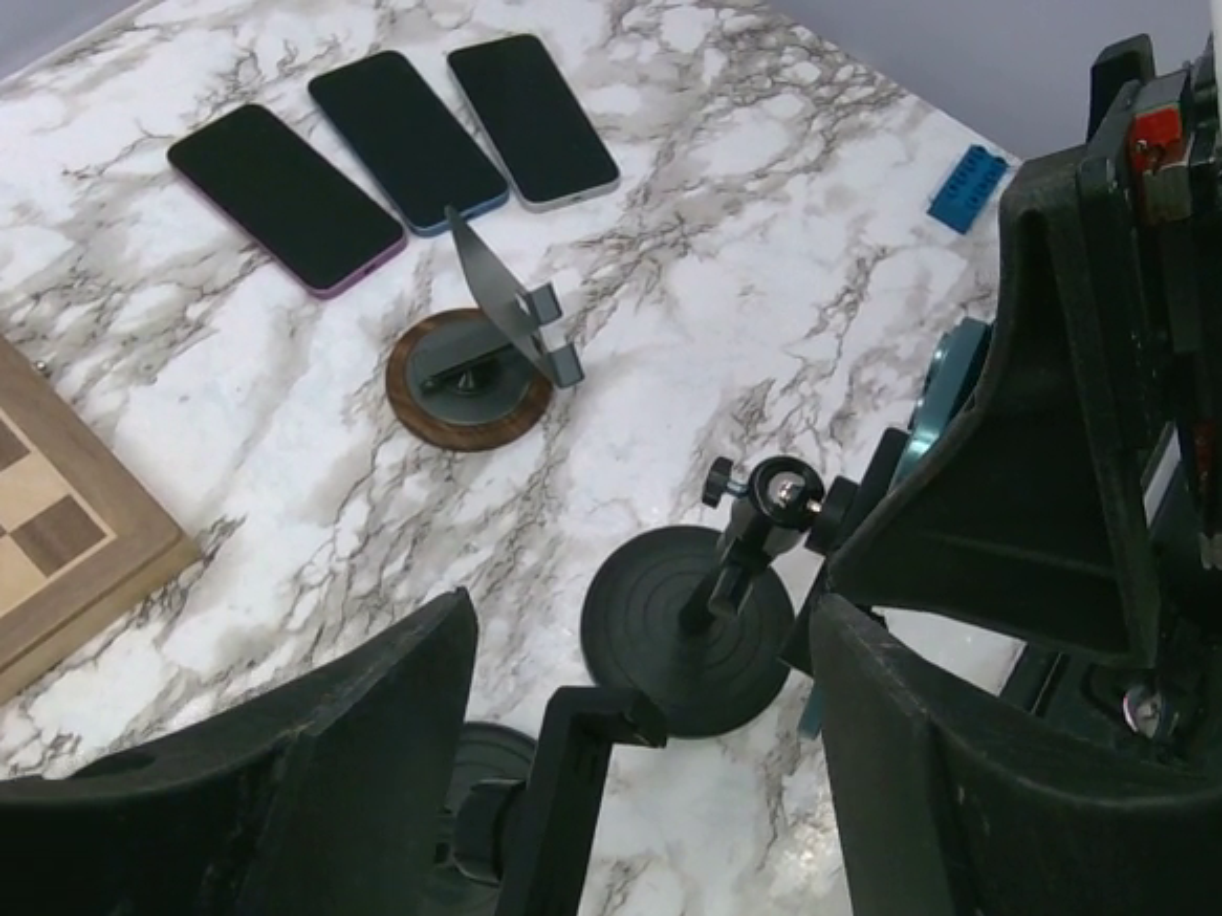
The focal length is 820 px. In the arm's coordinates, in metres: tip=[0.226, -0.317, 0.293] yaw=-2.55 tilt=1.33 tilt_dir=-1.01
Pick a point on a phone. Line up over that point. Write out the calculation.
Phone: at (323, 229)
Spot straight below the gripper: (617, 695)
Gap right in the image ≈ -0.174 m
Gap up in the image ≈ 0.323 m
Image right, in the arm's axes = (cos(yaw), sin(yaw)) = (cos(-2.55), sin(-2.55)) = (-0.830, -0.558)
Image up, in the arm's axes = (-sin(yaw), cos(yaw)) = (0.558, -0.830)
Move = gap right × image right + gap up × image up = -0.174 × (-0.830, -0.558) + 0.323 × (0.558, -0.830) = (0.325, -0.171) m
Target = tip + move = (0.226, -0.317) + (0.325, -0.171) = (0.551, -0.488) m
Distance to move = √(0.325² + (-0.171)²) = 0.367 m
Lined up already (within 0.02 m)? 0.367 ≥ 0.02, so no
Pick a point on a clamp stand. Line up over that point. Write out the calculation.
Clamp stand: at (472, 376)
Spot straight below the gripper: (617, 695)
Gap right in the image ≈ -0.074 m
Gap up in the image ≈ 0.223 m
Image right, in the arm's axes = (cos(yaw), sin(yaw)) = (cos(-2.55), sin(-2.55)) = (-0.830, -0.558)
Image up, in the arm's axes = (-sin(yaw), cos(yaw)) = (0.558, -0.830)
Move = gap right × image right + gap up × image up = -0.074 × (-0.830, -0.558) + 0.223 × (0.558, -0.830) = (0.186, -0.144) m
Target = tip + move = (0.226, -0.317) + (0.186, -0.144) = (0.412, -0.461) m
Distance to move = √(0.186² + (-0.144)²) = 0.235 m
Lined up already (within 0.02 m)? 0.235 ≥ 0.02, so no
